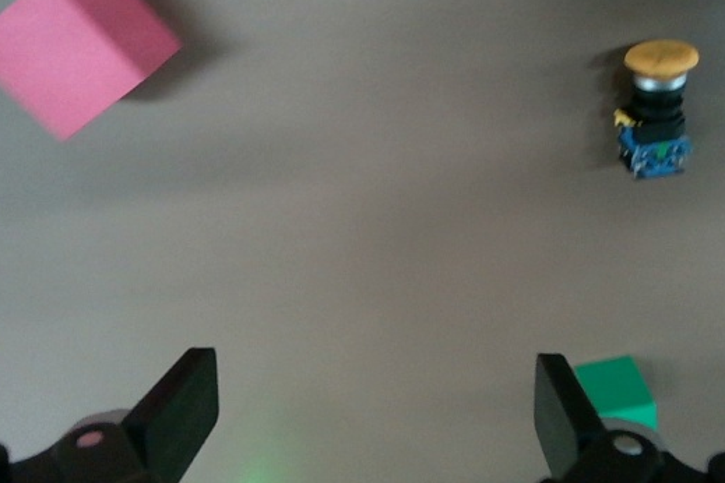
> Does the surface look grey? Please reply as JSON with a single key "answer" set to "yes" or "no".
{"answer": "yes"}
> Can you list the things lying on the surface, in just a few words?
Pink block, green block, push-button-like component
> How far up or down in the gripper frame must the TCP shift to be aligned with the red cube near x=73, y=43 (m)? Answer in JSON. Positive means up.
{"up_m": 0.117}
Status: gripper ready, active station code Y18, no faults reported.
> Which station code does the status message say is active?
Y18
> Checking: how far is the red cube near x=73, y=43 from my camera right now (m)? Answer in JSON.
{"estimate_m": 0.250}
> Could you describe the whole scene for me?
The camera looks down at a plain grey surface with two black gripper fingers reaching in from the bottom corners. A pink block sits at the top left, and a green block is partly hidden behind the right finger. At the top right is a part with a round orange-tan cap, a black body and a blue base.
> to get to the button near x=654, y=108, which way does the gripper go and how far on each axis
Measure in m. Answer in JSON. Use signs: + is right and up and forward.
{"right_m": 0.154, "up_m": 0.089, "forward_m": 0.164}
